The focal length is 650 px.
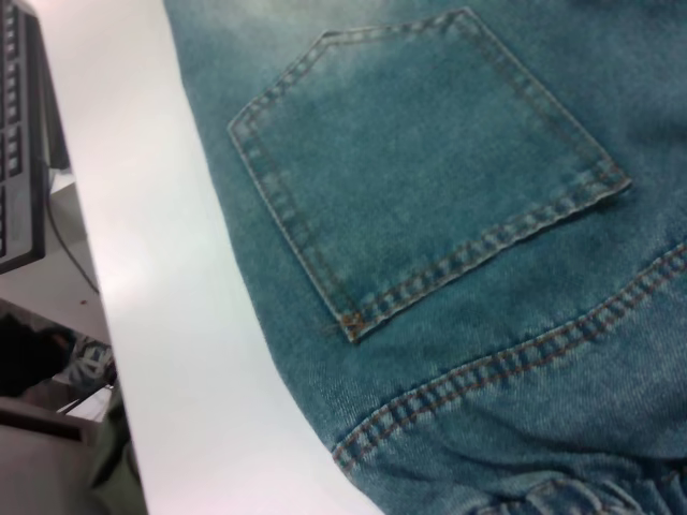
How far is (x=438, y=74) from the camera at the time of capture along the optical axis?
0.922ft

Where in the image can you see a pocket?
[429,173]

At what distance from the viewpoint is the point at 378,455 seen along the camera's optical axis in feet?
0.732

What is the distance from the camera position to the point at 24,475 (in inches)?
27.13

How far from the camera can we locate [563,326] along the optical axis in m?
0.225

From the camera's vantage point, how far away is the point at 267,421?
26.0 centimetres

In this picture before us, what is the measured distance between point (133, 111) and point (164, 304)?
0.368 feet

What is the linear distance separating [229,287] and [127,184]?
8.6 centimetres

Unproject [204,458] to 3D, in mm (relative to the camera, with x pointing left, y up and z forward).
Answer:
(59, -80, 263)

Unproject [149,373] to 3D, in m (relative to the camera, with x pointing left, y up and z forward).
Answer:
(0.087, -0.050, 0.285)

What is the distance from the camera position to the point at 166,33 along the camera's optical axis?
0.353 metres

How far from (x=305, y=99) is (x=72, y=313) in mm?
798

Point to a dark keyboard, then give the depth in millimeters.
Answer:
(19, 141), 695 millimeters

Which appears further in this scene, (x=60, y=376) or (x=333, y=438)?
(x=60, y=376)

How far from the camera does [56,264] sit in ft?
2.769

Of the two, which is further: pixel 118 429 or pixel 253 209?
pixel 118 429

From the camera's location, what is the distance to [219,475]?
10.15 inches

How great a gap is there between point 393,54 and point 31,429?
67.0cm

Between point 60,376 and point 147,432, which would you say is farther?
point 60,376
